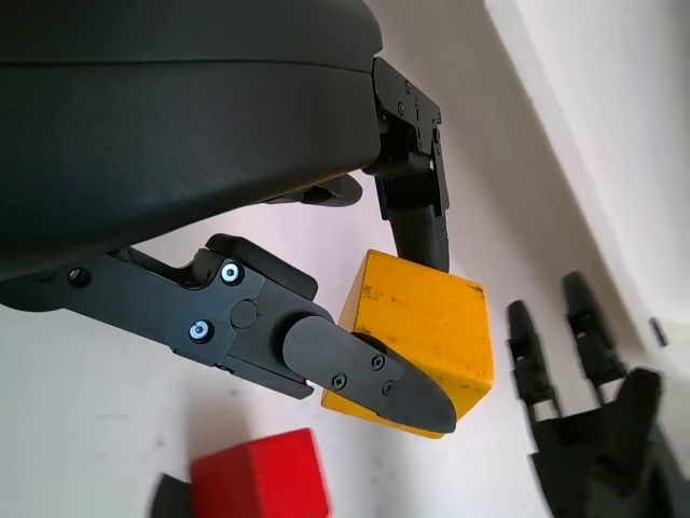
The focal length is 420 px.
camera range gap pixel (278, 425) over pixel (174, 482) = 5.3 cm.
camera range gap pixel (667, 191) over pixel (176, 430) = 30.1 cm.
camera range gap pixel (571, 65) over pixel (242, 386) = 15.7 cm.
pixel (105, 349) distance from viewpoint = 18.6 cm.
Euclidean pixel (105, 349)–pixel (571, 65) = 43.4 cm.
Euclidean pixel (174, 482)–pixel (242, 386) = 5.7 cm.
